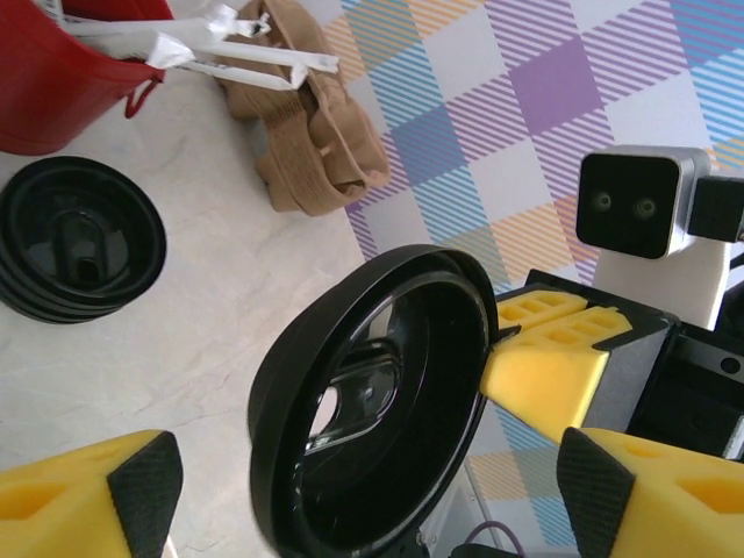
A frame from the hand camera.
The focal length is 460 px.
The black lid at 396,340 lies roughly 4.9cm from the fingertips.
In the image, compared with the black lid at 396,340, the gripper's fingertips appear lower.
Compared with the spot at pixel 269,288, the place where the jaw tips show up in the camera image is lower.
